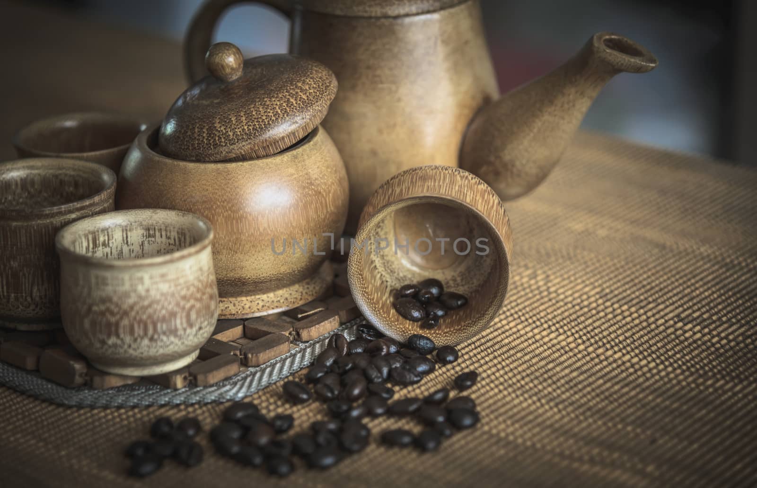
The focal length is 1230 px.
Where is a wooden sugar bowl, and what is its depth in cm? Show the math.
Pixel: (250, 176)
Edge pixels: (219, 45), (282, 308)
Size in pixels = sqrt((282 - 219)^2 + (308 - 45)^2) = 270 px
Actual size: about 11.0 cm
Distance from the camera = focal length * actual size / size in pixels = 1230 * 11.0 / 270 = 50.1 cm
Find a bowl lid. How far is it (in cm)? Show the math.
Pixel: (246, 106)
Edge pixels: (158, 136), (335, 77)
Size in pixels = sqrt((335 - 158)^2 + (136 - 77)^2) = 187 px
Actual size: about 7.5 cm
Distance from the camera = focal length * actual size / size in pixels = 1230 * 7.5 / 187 = 49.3 cm
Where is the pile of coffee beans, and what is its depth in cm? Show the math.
Pixel: (344, 408)
Edge pixels: (132, 463), (475, 372)
Size in pixels = sqrt((475 - 132)^2 + (463 - 372)^2) = 355 px
Actual size: about 13.1 cm
Distance from the camera = focal length * actual size / size in pixels = 1230 * 13.1 / 355 = 45.4 cm
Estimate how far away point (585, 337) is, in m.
0.509
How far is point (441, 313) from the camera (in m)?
0.511
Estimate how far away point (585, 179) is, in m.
0.678
